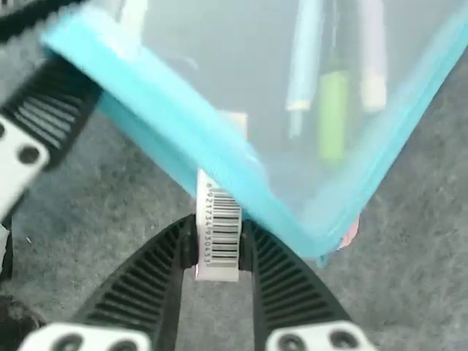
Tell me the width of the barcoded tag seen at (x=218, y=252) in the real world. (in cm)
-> 1.7 cm
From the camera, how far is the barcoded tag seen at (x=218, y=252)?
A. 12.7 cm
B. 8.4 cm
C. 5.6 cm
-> A
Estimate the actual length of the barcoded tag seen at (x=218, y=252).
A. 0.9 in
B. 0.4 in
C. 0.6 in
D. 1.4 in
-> D
